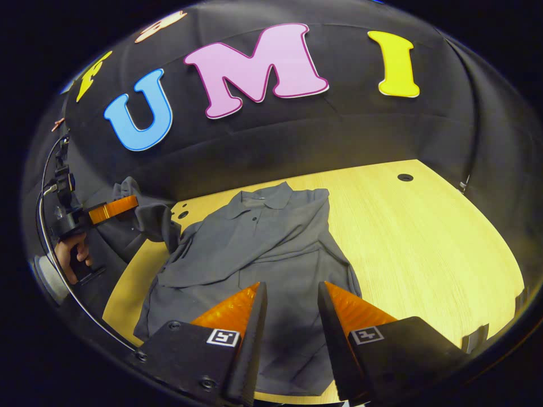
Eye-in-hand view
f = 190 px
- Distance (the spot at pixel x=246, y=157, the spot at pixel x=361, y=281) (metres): 0.526
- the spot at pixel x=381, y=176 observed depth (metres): 0.524
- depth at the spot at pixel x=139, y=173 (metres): 0.612
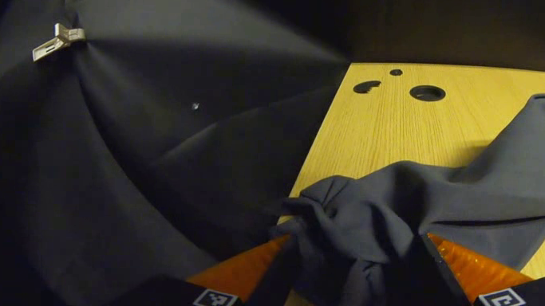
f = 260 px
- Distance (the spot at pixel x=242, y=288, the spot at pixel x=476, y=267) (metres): 0.107
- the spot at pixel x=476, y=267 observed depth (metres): 0.081
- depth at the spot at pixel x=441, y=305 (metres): 0.078
